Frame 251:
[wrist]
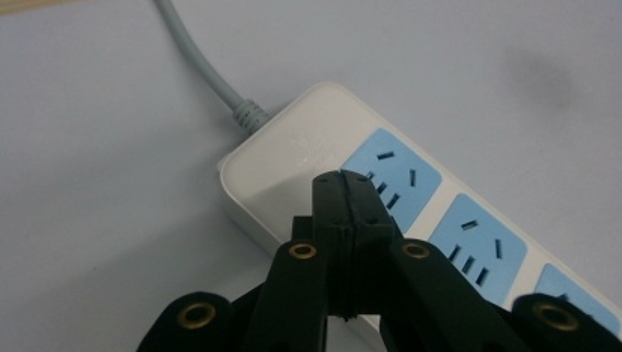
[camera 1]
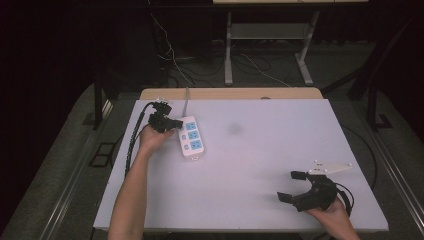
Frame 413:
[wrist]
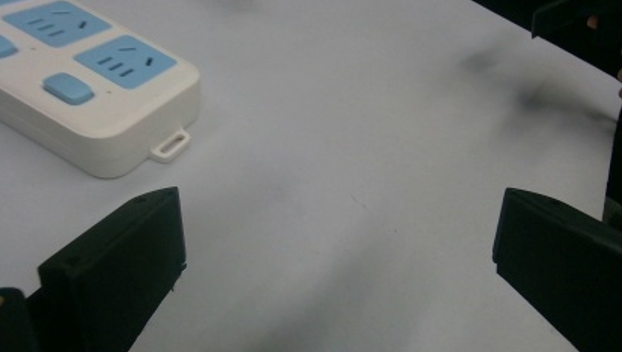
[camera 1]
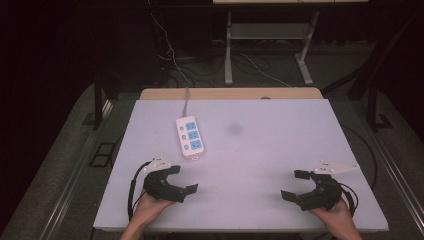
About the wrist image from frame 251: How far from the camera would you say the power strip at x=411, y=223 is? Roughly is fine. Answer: Somewhere near 12 cm.
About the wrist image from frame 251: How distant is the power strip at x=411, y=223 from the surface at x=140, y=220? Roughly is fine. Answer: Approximately 11 cm.
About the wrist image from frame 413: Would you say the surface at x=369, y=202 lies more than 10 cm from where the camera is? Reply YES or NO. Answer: YES
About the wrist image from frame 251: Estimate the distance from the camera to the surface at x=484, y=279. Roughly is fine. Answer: Looks like 12 cm.
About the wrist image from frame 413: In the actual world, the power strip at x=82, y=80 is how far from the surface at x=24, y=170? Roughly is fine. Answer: Roughly 5 cm.
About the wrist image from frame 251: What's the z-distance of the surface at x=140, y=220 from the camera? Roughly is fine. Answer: Approximately 13 cm.
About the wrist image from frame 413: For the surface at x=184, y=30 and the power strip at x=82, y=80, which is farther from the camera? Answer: That's the surface at x=184, y=30.
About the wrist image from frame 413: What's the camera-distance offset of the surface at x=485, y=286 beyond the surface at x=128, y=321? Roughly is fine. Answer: Just about 11 cm.
